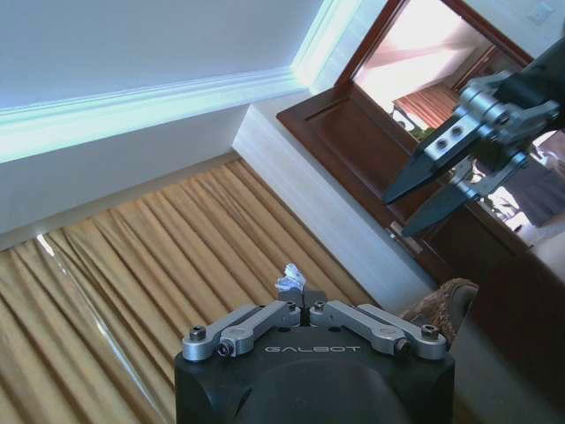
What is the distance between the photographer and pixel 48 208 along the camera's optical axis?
1848 mm

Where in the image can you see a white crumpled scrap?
(290, 281)

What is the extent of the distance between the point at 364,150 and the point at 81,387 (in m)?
2.128

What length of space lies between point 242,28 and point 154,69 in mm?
622

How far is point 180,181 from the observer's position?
9.268 feet

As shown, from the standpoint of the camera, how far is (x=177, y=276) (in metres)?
2.360

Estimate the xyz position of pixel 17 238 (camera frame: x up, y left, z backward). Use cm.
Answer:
(-12.8, 151.2, -196.4)

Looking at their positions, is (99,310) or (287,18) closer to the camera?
(99,310)

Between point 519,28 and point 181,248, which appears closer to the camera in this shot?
point 519,28

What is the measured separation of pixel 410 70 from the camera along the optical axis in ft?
7.985

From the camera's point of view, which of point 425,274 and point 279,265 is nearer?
point 425,274

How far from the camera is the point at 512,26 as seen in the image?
1.865 m

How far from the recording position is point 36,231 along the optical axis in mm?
2047

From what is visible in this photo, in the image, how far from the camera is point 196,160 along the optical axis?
2.545m

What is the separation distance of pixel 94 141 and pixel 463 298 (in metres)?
1.736

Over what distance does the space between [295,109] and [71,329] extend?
1870mm

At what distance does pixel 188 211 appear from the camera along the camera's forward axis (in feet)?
8.842

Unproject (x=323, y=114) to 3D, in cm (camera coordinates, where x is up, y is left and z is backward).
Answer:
(70.7, -28.0, -240.6)
